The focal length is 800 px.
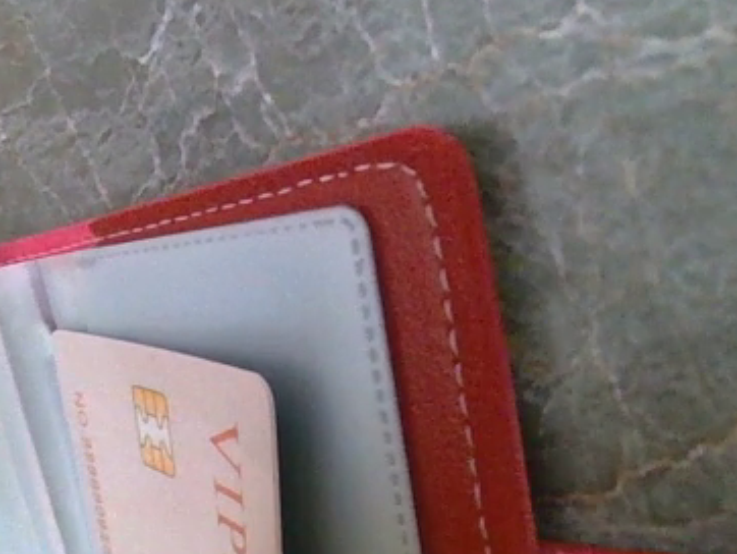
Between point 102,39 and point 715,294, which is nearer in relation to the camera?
point 715,294

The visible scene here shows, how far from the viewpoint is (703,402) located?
0.222 ft

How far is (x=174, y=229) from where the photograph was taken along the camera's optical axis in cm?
9.4

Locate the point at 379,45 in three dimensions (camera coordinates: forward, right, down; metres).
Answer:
(0.079, 0.001, -0.022)

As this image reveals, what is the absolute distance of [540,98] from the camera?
0.233 feet

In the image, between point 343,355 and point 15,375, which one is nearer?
point 343,355

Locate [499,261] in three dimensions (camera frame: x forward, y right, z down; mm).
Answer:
(76, 12, -1)

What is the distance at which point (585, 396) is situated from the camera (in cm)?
7.3

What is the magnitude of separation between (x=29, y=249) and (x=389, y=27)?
0.065 m

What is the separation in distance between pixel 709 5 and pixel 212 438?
64 millimetres

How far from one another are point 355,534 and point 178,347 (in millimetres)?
32

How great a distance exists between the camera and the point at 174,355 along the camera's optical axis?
0.093m

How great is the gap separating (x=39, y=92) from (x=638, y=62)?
84mm

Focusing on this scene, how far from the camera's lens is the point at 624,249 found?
69mm

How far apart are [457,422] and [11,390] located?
0.083m

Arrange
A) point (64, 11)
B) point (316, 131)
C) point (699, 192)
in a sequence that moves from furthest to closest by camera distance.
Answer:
point (64, 11)
point (316, 131)
point (699, 192)

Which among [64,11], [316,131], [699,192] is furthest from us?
[64,11]

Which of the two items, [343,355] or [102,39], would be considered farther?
[102,39]

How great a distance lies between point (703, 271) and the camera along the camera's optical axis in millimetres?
66

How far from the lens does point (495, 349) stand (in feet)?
0.238

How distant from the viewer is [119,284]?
10.2 centimetres

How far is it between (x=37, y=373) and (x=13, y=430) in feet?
0.050

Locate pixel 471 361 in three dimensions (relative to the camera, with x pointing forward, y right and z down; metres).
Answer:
(0.074, 0.009, 0.008)
